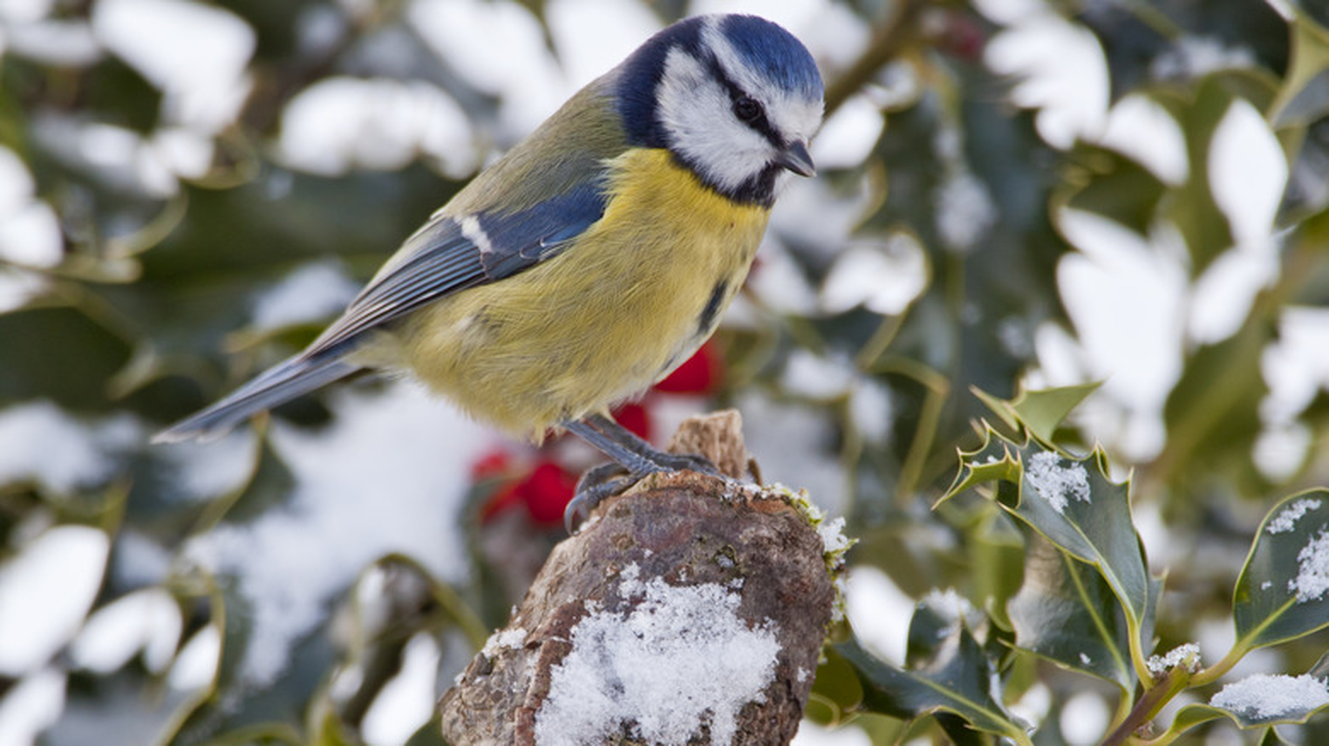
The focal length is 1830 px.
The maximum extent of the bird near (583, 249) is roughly 11.4 cm.
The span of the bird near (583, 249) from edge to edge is 5.7 cm.
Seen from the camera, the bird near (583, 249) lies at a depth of 27.3 cm.
